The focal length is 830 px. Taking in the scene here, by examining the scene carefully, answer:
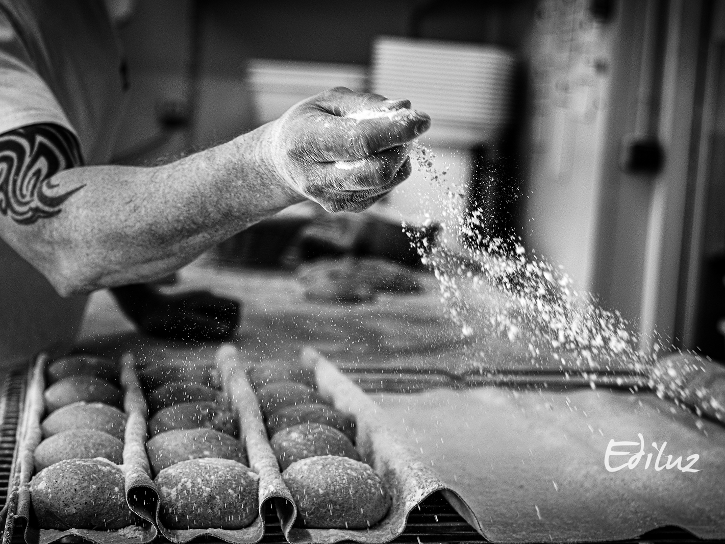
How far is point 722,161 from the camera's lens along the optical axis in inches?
125

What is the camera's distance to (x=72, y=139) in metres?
1.29

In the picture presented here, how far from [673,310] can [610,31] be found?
3.70 ft

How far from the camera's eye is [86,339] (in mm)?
1896

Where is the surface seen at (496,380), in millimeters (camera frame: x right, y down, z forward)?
(278, 225, 1730)

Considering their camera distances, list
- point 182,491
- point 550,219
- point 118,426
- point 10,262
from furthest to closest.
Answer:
point 550,219 > point 10,262 > point 118,426 > point 182,491

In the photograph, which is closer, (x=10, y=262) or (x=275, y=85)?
(x=10, y=262)

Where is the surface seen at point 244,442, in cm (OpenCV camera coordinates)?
(-18, 26, 127)

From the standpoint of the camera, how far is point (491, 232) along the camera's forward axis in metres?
1.12

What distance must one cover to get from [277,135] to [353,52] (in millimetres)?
3809

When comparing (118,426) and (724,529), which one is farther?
(118,426)

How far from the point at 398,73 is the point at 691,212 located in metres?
1.44

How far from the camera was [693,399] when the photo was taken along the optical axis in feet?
5.22

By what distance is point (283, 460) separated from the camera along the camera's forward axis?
1205 mm

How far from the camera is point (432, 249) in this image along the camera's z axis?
48.2 inches

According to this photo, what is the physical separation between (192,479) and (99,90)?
1.11m

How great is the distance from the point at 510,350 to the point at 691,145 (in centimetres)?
180

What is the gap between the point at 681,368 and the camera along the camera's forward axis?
168 centimetres

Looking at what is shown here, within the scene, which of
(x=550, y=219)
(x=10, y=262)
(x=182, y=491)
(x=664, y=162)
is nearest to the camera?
(x=182, y=491)

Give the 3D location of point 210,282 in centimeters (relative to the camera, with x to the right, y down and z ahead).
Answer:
(-54, 4, 297)

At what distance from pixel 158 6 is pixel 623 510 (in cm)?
402

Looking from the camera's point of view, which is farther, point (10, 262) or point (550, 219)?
point (550, 219)

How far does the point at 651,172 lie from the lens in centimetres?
326
